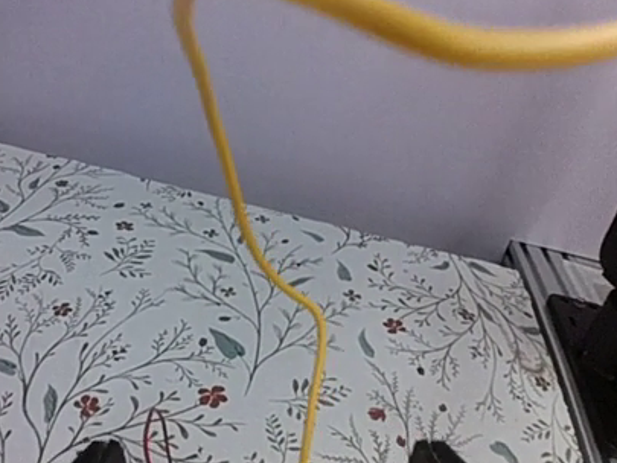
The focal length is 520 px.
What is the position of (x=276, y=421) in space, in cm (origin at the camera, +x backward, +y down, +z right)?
(-29.8, 11.4, -1.8)

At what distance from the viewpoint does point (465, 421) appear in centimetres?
32.5

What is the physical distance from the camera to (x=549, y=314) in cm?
45.8

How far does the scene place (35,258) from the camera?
376 mm

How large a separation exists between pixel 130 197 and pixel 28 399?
0.885 ft

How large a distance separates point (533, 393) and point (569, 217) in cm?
28.5

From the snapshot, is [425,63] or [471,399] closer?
[471,399]

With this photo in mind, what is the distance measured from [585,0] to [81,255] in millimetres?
544

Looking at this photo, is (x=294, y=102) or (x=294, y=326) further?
(x=294, y=102)

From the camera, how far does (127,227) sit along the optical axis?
0.446m

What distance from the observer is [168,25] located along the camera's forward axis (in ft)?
1.692

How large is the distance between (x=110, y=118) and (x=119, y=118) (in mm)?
13

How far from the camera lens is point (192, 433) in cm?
27.5

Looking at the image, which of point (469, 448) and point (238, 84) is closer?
point (469, 448)

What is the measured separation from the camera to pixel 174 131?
0.572 metres

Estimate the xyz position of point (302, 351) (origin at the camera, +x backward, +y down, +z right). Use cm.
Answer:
(-35.6, 8.3, -0.4)

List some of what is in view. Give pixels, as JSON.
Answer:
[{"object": "yellow cable", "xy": [310, 440]}]

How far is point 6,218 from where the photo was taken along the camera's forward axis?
412 mm
